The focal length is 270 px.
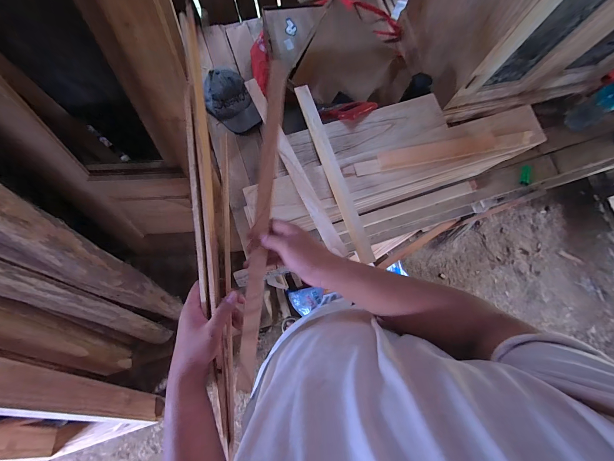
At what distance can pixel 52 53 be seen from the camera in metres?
0.934

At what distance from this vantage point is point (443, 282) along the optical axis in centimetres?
146.7

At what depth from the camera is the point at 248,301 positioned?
443mm

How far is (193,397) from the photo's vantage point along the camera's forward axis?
0.385m

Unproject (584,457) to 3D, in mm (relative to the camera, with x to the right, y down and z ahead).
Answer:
(159, 130, 154)

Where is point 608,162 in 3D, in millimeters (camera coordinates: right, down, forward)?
(1068, -242, 951)

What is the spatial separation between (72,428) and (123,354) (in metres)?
0.404

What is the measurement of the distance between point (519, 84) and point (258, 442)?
3.866ft

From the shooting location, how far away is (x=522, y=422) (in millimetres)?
178

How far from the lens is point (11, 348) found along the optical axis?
917 millimetres

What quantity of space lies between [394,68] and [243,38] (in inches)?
22.88

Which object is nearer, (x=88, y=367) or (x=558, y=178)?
(x=558, y=178)

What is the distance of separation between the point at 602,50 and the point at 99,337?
6.877ft

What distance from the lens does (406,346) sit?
1.054ft

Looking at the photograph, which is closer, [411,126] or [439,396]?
[439,396]

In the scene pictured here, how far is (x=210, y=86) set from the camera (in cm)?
90.2

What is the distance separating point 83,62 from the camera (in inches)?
40.53

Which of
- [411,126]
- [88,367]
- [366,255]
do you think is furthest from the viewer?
[88,367]

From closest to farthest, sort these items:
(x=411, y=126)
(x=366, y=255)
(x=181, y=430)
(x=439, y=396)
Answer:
1. (x=439, y=396)
2. (x=181, y=430)
3. (x=366, y=255)
4. (x=411, y=126)

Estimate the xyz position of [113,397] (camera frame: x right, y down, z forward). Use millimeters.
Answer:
(-742, 641, 1018)

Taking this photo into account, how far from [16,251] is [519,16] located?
52.85 inches

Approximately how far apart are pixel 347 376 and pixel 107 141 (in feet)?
4.956

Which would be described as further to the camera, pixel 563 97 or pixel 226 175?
pixel 563 97
